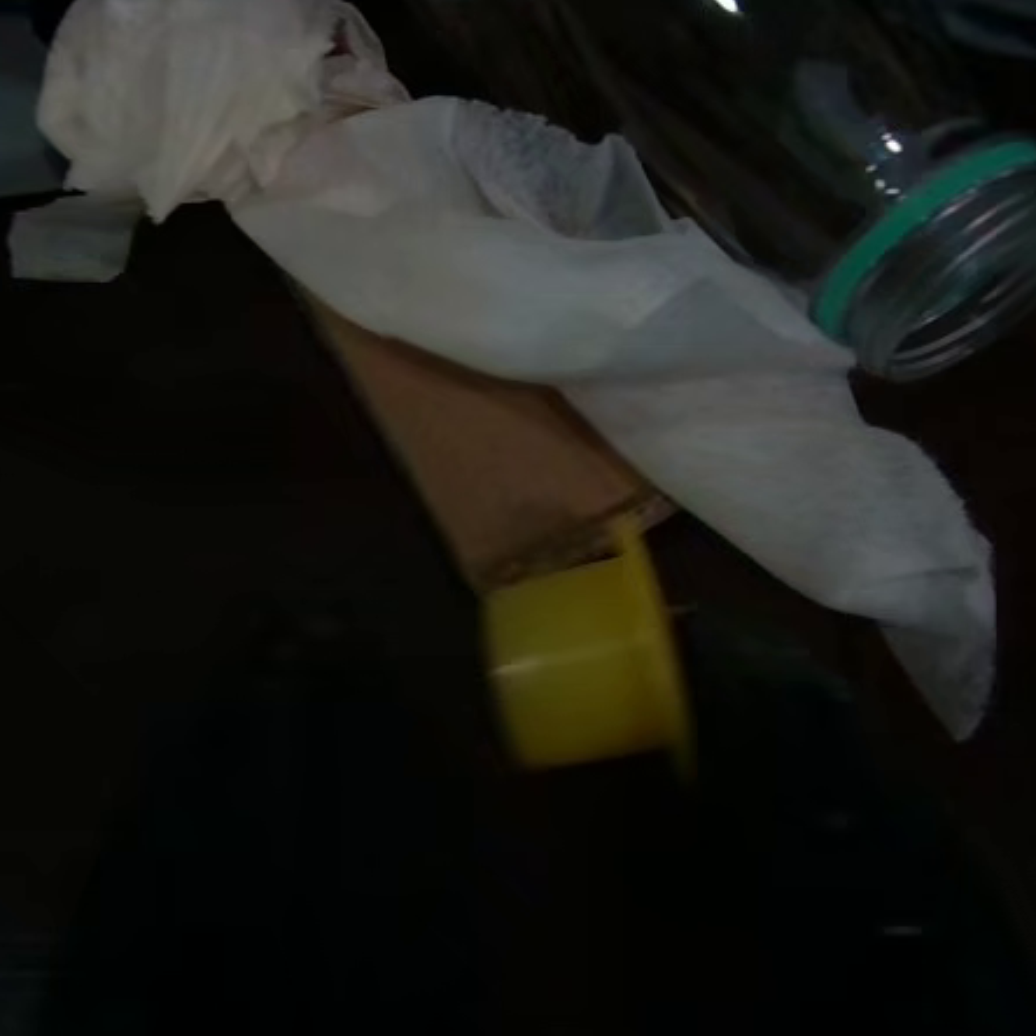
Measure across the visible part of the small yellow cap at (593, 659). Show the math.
Real size ≈ 1.8 cm
Endpoints: (492, 682), (672, 642)
Apparent size = √((672 - 492)² + (682 - 642)²) = 184 px
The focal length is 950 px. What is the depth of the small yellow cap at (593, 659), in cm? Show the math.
Distance = focal length × real size / apparent size = 950 × 1.8 / 184 = 9.3 cm
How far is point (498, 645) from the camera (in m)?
0.097
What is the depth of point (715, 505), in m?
0.135
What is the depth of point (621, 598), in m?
0.093
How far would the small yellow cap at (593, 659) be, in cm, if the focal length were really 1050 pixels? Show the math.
Distance = focal length × real size / apparent size = 1050 × 1.8 / 184 = 10.3 cm
